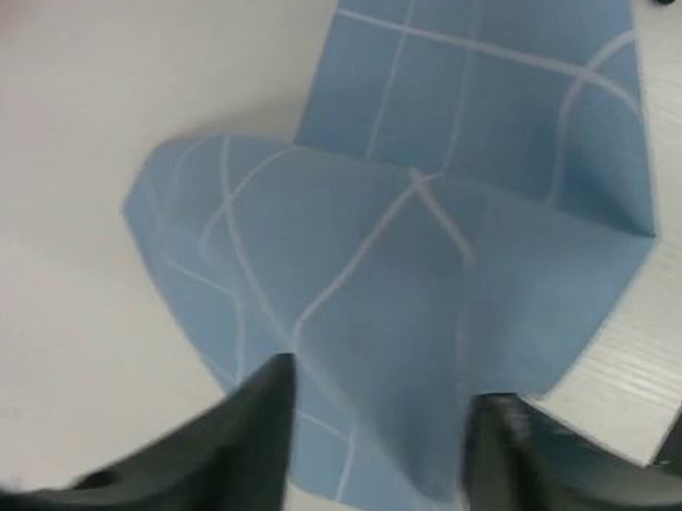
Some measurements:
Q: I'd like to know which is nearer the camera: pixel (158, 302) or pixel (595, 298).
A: Should be pixel (595, 298).
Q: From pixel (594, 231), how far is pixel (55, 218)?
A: It's about 36.9 centimeters.
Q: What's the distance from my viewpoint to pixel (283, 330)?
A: Close to 36.7 centimeters.
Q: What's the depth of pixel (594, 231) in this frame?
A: It's about 30.7 centimeters away.
